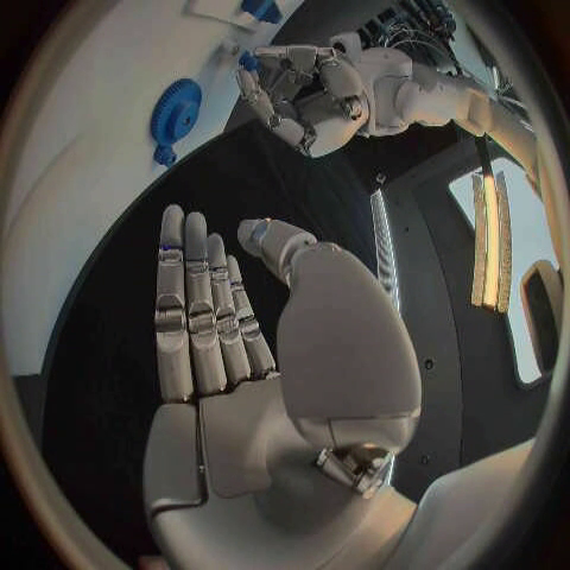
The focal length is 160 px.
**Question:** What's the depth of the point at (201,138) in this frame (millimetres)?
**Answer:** Close to 199 millimetres.

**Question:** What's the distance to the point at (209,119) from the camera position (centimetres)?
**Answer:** 18.2 centimetres, roughly.

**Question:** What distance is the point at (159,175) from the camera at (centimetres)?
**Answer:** The camera is 16.1 centimetres from the point at (159,175).

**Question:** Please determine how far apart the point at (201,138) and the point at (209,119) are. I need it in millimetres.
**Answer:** About 29 millimetres apart.

